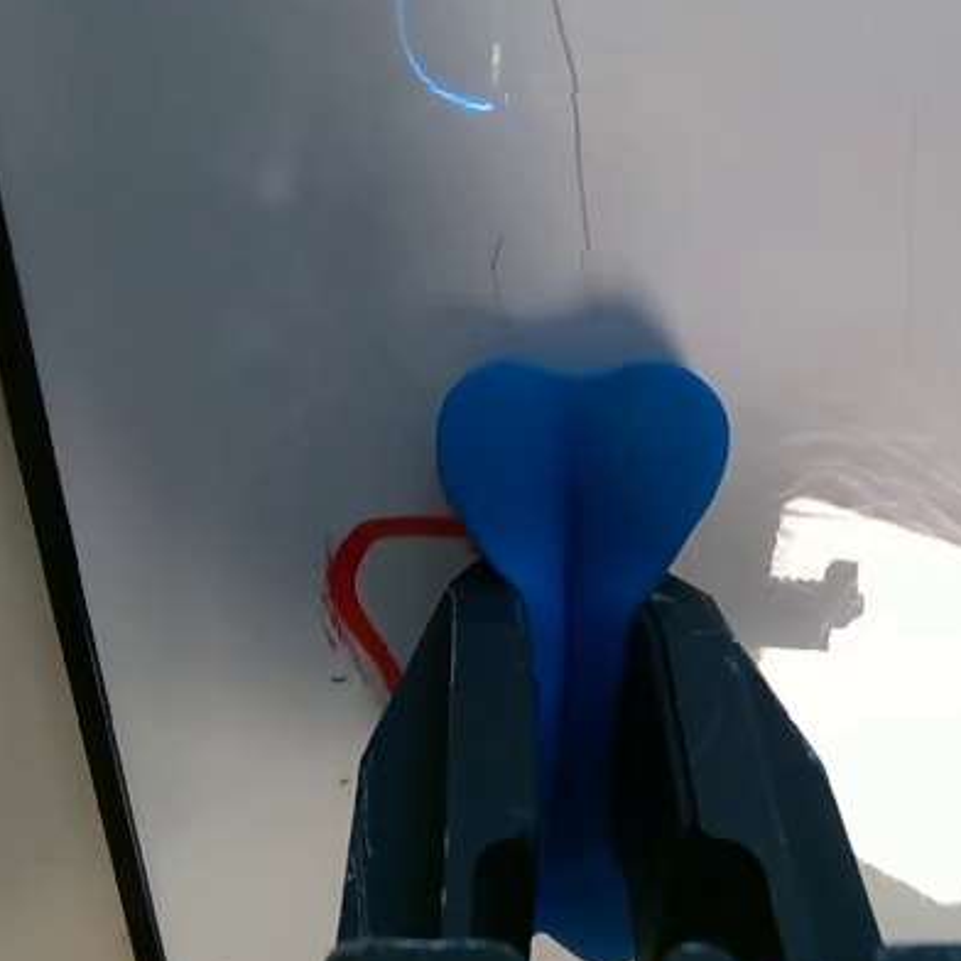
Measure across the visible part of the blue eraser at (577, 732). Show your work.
Actual span ≈ 6.8 cm
Edges: (574, 952), (583, 375)
Span in the image = √((583 - 574)² + (952 - 375)²) = 577 px
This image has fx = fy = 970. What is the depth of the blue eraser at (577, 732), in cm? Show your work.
Depth = focal length × actual span / span in the image = 970 × 6.8 / 577 = 11.4 cm
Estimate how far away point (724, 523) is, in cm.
14.0
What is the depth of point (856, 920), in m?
0.074
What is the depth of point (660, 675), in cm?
9.6
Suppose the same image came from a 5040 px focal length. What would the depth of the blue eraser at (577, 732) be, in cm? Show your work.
Depth = focal length × actual span / span in the image = 5040 × 6.8 / 577 = 59.4 cm
